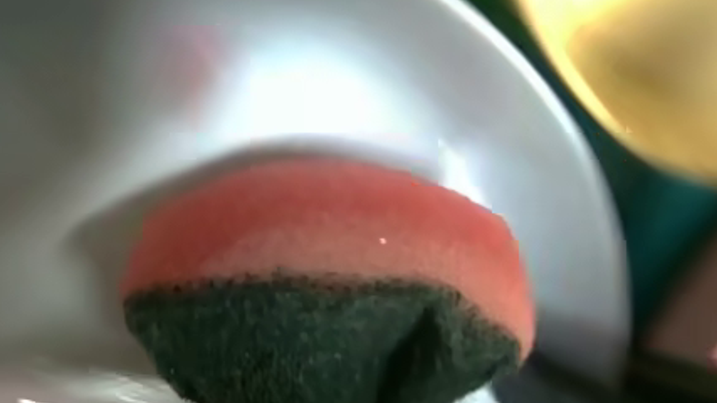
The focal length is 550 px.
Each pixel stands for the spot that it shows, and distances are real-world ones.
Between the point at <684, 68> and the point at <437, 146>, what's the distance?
59 mm.
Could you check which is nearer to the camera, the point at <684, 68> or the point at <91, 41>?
The point at <91, 41>.
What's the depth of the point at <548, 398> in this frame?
109 mm.
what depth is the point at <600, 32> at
102 mm.
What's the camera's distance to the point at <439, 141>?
90 mm.
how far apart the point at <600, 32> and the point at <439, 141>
38 mm.
